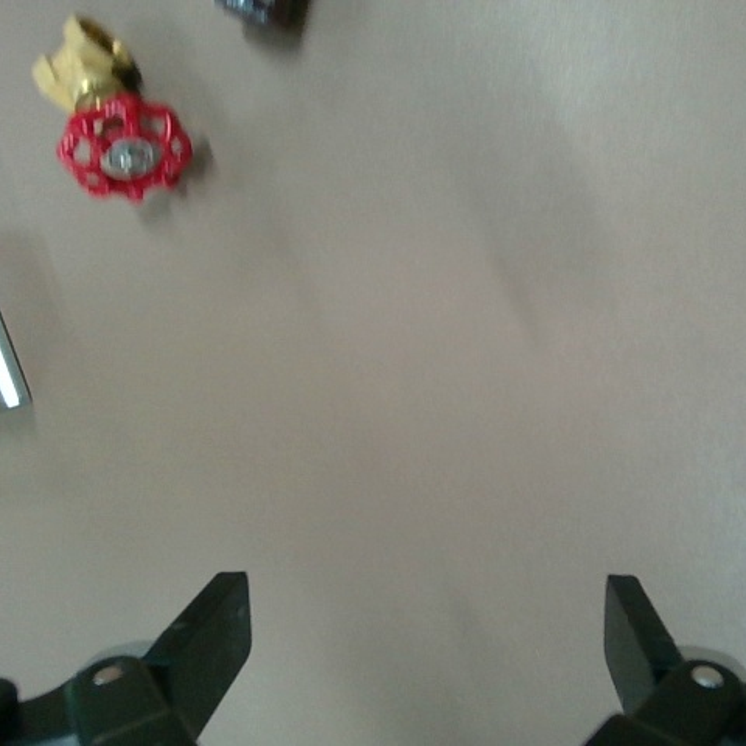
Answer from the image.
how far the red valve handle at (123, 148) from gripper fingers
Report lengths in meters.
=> 0.220 m
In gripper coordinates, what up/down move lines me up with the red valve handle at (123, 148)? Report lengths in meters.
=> 0.150 m up
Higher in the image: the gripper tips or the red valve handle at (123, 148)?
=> the red valve handle at (123, 148)
